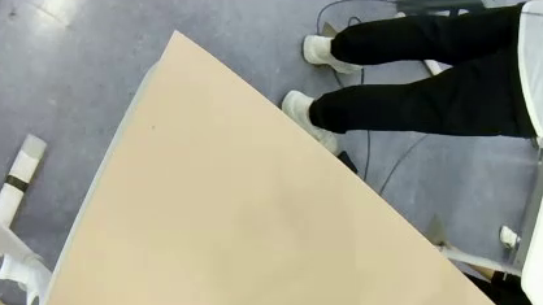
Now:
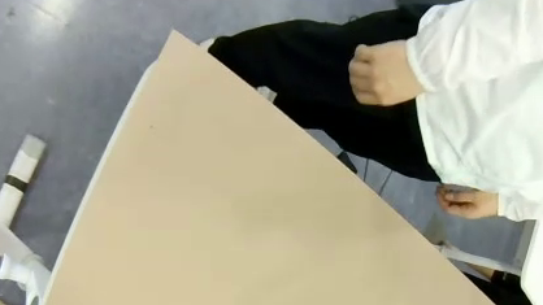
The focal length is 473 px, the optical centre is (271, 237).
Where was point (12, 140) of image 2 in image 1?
[13, 141]
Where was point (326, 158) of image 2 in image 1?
[327, 159]
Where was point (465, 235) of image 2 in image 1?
[465, 235]
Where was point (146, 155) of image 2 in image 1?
[147, 155]
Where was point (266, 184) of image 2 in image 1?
[267, 185]
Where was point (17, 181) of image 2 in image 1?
[18, 181]
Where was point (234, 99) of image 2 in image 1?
[237, 101]
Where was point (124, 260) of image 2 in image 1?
[125, 260]
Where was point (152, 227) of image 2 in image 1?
[153, 227]
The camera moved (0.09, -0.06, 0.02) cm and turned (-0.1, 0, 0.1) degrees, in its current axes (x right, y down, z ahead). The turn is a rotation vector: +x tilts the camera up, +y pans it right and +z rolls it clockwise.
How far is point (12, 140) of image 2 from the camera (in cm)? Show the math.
Same point in image 1: (13, 141)
Lens distortion: too large to triangulate
Depth by eye ~ 101.8 cm
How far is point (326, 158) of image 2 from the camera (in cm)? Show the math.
Same point in image 1: (327, 159)
Lens distortion: small
Without the rotation = (327, 159) rotated by (0.1, 0, -0.1) degrees = (327, 158)
Shift in x = 327 - 326 = 1 px, too small to triangulate
Depth by eye ~ 53.9 cm
